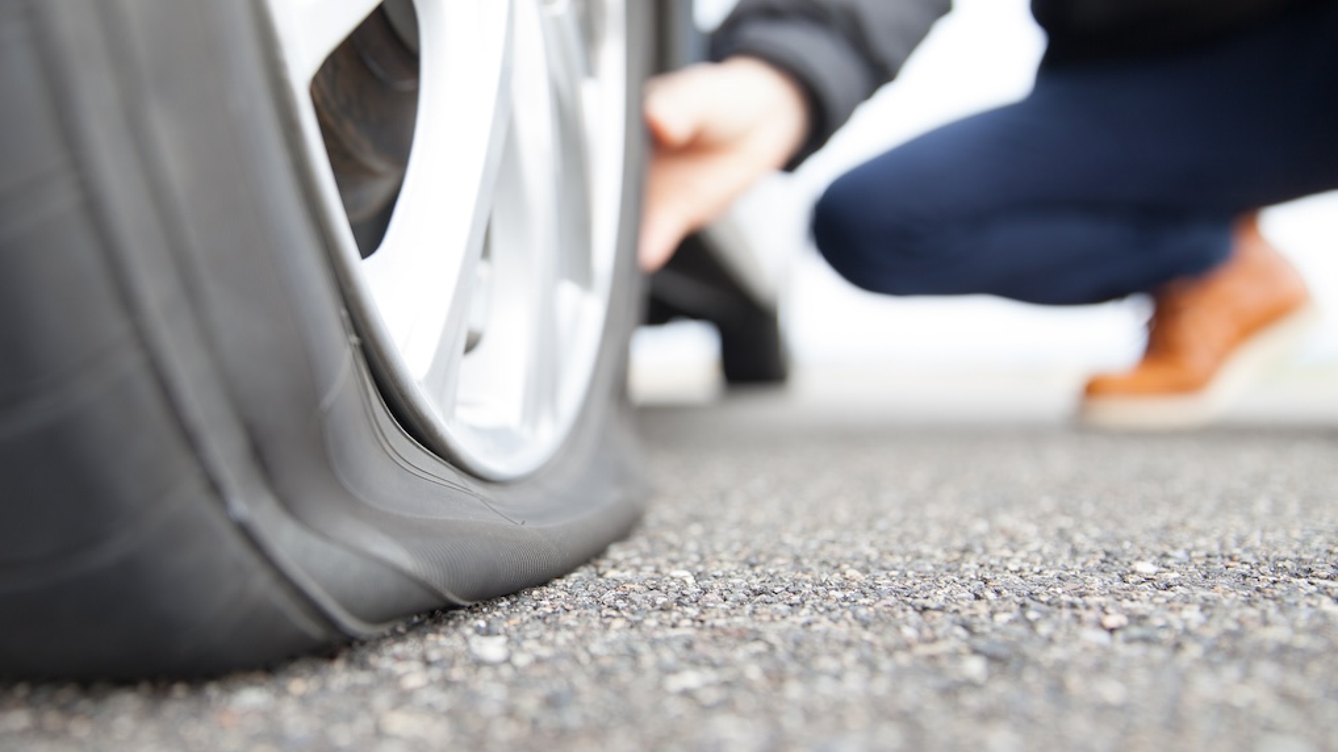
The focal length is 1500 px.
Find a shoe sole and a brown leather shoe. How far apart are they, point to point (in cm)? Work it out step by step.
Shoe sole: at (1205, 396), depth ≈ 157.5 cm
Brown leather shoe: at (1205, 339), depth ≈ 158.2 cm
Difference across the image ≈ 6.0 cm
Depth difference = 158.2 - 157.5 = 0.7 cm
Distance = √(difference across the image² + depth difference²) = √(6.0² + 0.7²) = 6.0 cm
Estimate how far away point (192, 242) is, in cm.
66.5
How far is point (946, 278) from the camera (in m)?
1.626
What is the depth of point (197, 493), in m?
0.677
